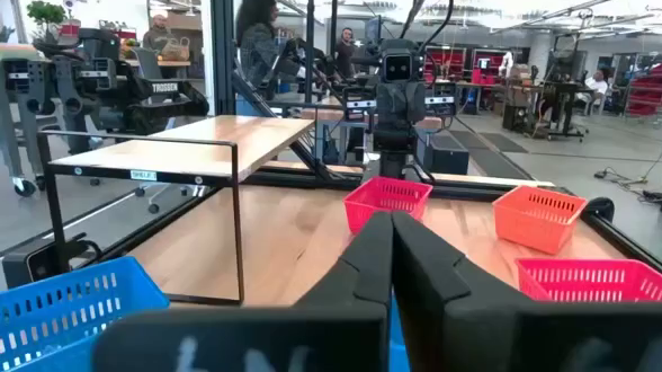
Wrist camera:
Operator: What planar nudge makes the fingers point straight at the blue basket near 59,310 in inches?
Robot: left by 11.6, then down by 7.5
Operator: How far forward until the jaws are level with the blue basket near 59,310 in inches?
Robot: 6.8
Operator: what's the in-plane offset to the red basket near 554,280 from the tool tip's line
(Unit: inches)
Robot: right by 8.4, then down by 8.3
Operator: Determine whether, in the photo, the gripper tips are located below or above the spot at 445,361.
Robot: above
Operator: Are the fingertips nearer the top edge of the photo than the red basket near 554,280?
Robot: yes
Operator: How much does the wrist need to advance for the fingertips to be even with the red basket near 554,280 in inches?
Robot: 9.7
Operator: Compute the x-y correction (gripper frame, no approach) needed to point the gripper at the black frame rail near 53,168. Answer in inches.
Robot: left by 13.1, then down by 3.0
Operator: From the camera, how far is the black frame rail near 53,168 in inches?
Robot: 14.8
